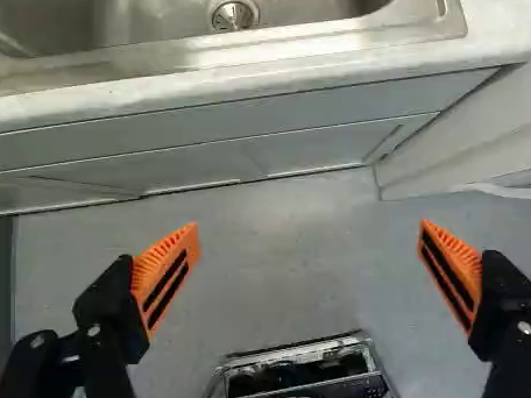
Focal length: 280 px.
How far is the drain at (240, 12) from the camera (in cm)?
57.2
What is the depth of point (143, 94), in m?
0.310
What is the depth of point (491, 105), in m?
0.417
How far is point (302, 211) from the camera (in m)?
1.163
